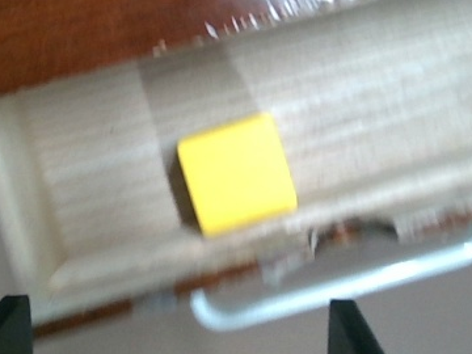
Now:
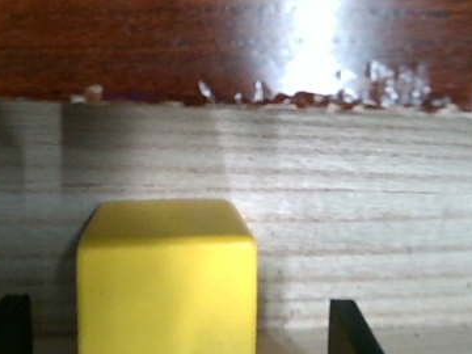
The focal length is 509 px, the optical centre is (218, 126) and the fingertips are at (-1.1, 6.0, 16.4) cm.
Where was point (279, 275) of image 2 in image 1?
[305, 152]
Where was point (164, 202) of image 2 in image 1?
[219, 125]
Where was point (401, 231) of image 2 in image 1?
[377, 102]
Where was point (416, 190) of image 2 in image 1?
[378, 72]
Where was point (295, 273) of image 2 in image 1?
[316, 147]
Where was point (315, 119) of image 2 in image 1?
[297, 45]
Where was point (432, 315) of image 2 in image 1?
[417, 153]
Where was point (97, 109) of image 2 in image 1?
[164, 82]
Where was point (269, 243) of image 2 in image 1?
[293, 133]
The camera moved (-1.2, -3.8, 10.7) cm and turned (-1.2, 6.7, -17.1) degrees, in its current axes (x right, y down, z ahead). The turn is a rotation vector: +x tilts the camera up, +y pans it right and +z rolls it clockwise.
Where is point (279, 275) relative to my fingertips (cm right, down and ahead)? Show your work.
Same point in image 1: (305, 152)
Lens distortion: small
Corrected for the turn = (305, 152) rotated by (1.2, -6.7, 17.1) degrees = (236, 157)
Parallax in y = 157 − 275 = -118 px
Pixels from centre = 157 − 126 = 31 px
Depth = (focal length × move down − pixels from centre × move ahead) ÷ parallax = (509 × (-3.8) − 31 × 10.7) ÷ (-118) = (-1934.2 − 331.7) ÷ (-118) = -2265.9 ÷ (-118) = 19.2 cm
Right of the camera = (x − centre x) × depth ÷ focal length = (279 − 218) × 19.2 ÷ 509 = 2.3 cm
Down from the camera = (y − centre y) × depth ÷ focal length = (275 − 126) × 19.2 ÷ 509 = 5.6 cm
Offset = (right, down, depth) − fingertips = (2.3, 5.6, 19.2) − (-1.1, 6.0, 16.4) = (3.4, -0.4, 2.8) cm
Would closing now pinch that exact spot? no
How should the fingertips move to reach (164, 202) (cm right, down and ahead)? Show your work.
Same point in image 1: (219, 125)
Lens distortion: small
Corrected for the turn = (219, 125) rotated by (1.2, -6.7, 17.1) degrees = (162, 106)
Parallax in y = 106 − 202 = -96 px
Pixels from centre = 106 − 126 = -20 px
Depth = (focal length × move down − pixels from centre × move ahead) ÷ parallax = (509 × (-3.8) − (-20) × 10.7) ÷ (-96) = (-1934.2 − (-214)) ÷ (-96) = -1720.2 ÷ (-96) = 17.9 cm
Right of the camera = (x − centre x) × depth ÷ focal length = (164 − 218) × 17.9 ÷ 509 = -1.9 cm
Down from the camera = (y − centre y) × depth ÷ focal length = (202 − 126) × 17.9 ÷ 509 = 2.7 cm
Offset = (right, down, depth) − fingertips = (-1.9, 2.7, 17.9) − (-1.1, 6.0, 16.4) = (-0.8, -3.3, 1.5) cm
Would closing now pinch that exact spot? no
